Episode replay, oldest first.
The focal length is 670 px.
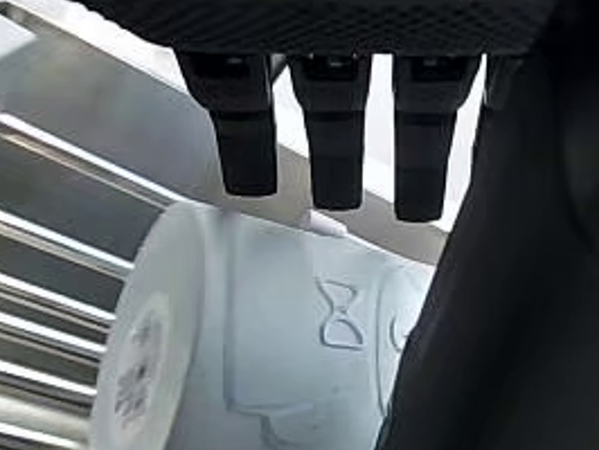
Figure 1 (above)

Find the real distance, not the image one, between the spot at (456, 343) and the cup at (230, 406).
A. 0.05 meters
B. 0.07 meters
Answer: A
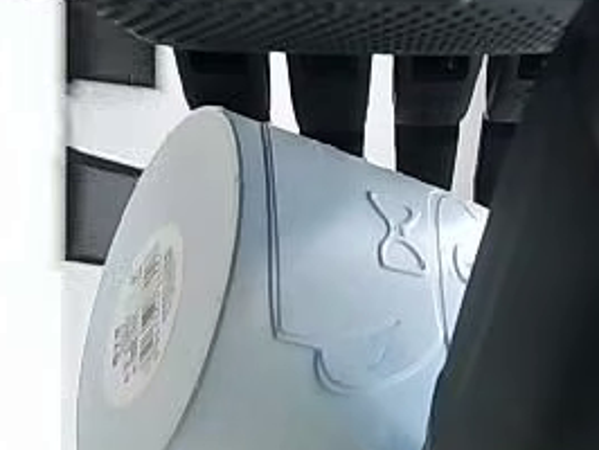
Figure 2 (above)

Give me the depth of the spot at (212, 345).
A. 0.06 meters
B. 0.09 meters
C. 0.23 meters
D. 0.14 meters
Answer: B
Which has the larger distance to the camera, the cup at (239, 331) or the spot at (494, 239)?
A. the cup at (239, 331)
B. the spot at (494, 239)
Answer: A
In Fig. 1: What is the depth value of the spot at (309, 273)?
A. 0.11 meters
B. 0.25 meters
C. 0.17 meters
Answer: A
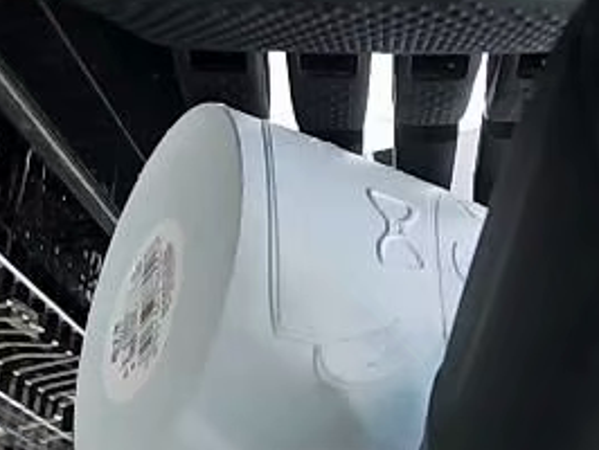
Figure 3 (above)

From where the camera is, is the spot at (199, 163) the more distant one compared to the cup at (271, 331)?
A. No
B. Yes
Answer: B
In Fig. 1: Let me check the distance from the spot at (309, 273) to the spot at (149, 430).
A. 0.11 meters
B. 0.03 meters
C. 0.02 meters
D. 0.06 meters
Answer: B
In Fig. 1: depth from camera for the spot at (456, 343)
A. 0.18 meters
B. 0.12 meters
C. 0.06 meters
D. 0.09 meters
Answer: C
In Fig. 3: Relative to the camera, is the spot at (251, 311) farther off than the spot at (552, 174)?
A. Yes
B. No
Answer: A
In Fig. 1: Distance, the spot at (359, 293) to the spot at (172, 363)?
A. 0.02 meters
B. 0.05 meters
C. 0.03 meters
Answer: C
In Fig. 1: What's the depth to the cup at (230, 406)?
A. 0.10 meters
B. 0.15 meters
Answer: A
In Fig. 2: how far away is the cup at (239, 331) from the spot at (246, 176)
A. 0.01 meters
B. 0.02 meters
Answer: B
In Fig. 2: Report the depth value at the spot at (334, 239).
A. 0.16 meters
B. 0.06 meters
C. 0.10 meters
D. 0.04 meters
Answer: C
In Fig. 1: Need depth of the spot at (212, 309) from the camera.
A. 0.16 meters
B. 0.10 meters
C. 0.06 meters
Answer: B
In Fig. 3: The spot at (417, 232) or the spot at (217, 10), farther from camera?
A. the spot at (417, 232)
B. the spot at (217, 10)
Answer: A
